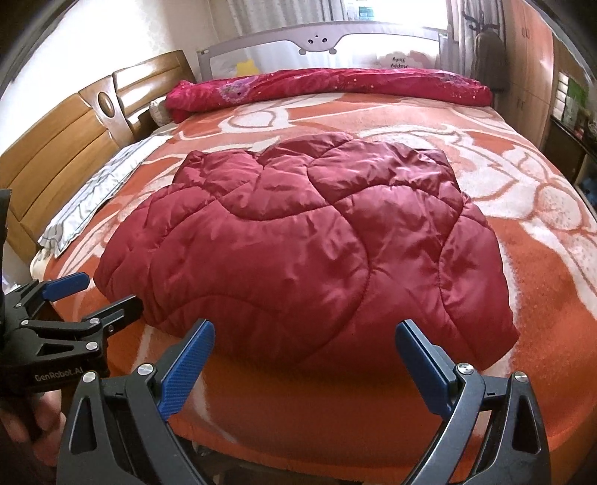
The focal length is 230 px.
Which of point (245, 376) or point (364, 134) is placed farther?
point (364, 134)

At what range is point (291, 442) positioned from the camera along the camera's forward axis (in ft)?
0.487

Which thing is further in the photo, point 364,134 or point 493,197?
point 364,134

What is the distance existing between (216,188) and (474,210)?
290mm

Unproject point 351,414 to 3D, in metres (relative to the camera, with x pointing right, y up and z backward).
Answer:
(0.039, -0.133, -0.158)

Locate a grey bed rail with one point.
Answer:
(317,41)

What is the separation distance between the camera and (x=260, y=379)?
0.192 m

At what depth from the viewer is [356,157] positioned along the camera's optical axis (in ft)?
0.802

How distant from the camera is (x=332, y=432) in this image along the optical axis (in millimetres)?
150

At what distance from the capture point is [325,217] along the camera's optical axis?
184 millimetres

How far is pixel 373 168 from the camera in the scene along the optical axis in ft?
0.730

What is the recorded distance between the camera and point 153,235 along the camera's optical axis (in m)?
0.211

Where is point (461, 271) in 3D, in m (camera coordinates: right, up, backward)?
(0.130, -0.013, -0.159)

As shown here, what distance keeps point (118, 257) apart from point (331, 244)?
24.3 centimetres

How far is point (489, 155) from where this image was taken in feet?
1.341

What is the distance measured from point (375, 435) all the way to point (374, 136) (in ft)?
1.910

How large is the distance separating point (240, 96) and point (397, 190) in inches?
42.89

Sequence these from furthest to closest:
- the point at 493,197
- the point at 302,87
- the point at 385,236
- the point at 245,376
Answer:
the point at 302,87 → the point at 493,197 → the point at 245,376 → the point at 385,236
